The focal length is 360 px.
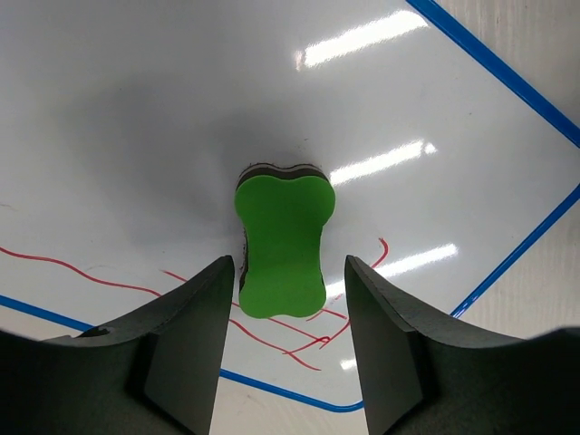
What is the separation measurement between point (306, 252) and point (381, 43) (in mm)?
84

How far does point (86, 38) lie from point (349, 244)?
0.132 meters

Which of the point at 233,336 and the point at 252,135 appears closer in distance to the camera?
the point at 252,135

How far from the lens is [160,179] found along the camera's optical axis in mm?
148

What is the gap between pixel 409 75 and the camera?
0.443ft

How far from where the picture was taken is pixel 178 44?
125 millimetres

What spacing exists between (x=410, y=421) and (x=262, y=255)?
87 millimetres

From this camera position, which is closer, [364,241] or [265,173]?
[265,173]

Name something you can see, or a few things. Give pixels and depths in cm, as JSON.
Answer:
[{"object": "whiteboard", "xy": [136, 127], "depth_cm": 13.8}, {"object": "green bone-shaped eraser", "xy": [283, 244], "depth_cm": 14.5}]

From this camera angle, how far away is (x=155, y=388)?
0.226 ft

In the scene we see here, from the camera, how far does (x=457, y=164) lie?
6.04 inches

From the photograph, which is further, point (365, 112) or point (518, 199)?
point (518, 199)

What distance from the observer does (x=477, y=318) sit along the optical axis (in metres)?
0.198

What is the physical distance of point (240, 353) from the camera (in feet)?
0.652

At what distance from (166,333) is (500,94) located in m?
0.148

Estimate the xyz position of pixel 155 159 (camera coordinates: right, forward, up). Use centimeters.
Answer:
(-5.6, 14.4, 2.6)

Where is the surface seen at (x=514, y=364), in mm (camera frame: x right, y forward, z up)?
(27, 43, -17)

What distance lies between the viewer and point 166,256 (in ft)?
0.543
